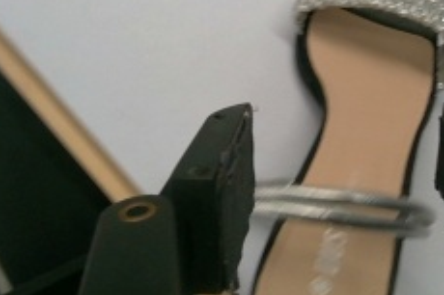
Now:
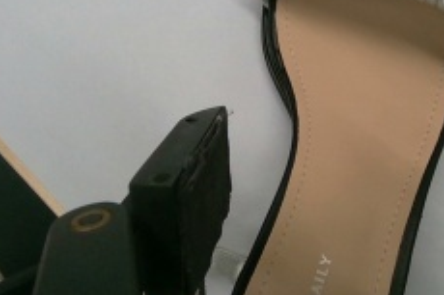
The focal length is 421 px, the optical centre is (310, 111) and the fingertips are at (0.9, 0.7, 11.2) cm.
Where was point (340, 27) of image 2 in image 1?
[352, 47]
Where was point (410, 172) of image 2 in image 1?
[397, 160]
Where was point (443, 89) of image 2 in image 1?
[422, 90]
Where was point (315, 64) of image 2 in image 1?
[336, 68]
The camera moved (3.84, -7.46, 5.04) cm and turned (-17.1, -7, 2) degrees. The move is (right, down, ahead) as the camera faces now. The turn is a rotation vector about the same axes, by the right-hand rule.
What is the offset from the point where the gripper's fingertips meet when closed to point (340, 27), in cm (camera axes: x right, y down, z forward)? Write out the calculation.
Same point in image 1: (352, 47)
Lens distortion: small
Without the rotation = (352, 47) rotated by (17.1, 7, -2) degrees = (407, -98)
Disparity in y = -98 − 27 = -125 px
Pixels from centre = -98 − 111 = -209 px
Depth = (focal length × move down − pixels from centre × move ahead) / disparity = (421 × (-7.46) − (-209) × 5.04) / (-125) = (-3140.66 − (-1053.36)) / (-125) = -2087.3 / (-125) = 16.7 cm
Right of the camera = (x − centre x) × depth / focal length = (340 − 310) × 16.7 / 421 = 1.2 cm
Down from the camera = (y − centre y) × depth / focal length = (27 − 111) × 16.7 / 421 = -3.3 cm
Offset = (right, down, depth) − fingertips = (1.2, -3.3, 16.7) − (0.9, 0.7, 11.2) = (0.3, -4.0, 5.5) cm
Between the fingers? no
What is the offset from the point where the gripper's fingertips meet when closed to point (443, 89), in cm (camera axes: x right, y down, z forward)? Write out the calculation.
Same point in image 1: (422, 90)
Lens distortion: small
Without the rotation = (422, 90) rotated by (17.1, 7, -2) degrees = (486, -51)
Disparity in y = -51 − 89 = -140 px
Pixels from centre = -51 − 111 = -162 px
Depth = (focal length × move down − pixels from centre × move ahead) / disparity = (421 × (-7.46) − (-162) × 5.04) / (-140) = (-3140.66 − (-816.48)) / (-140) = -2324.18 / (-140) = 16.6 cm
Right of the camera = (x − centre x) × depth / focal length = (443 − 310) × 16.6 / 421 = 5.2 cm
Down from the camera = (y − centre y) × depth / focal length = (89 − 111) × 16.6 / 421 = -0.9 cm
Offset = (right, down, depth) − fingertips = (5.2, -0.9, 16.6) − (0.9, 0.7, 11.2) = (4.3, -1.6, 5.4) cm
Between the fingers? no
